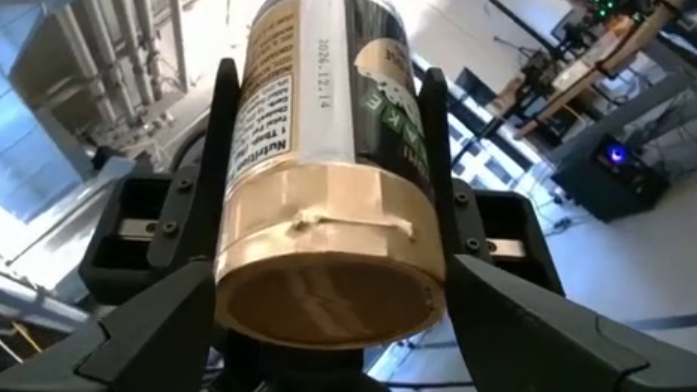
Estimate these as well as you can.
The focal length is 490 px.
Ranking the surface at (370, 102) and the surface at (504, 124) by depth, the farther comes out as the surface at (504, 124).
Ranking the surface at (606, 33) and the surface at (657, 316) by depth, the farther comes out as the surface at (606, 33).
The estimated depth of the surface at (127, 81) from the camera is 10 ft.
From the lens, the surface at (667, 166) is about 11 ft away.
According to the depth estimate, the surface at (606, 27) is 11 ft from the camera.
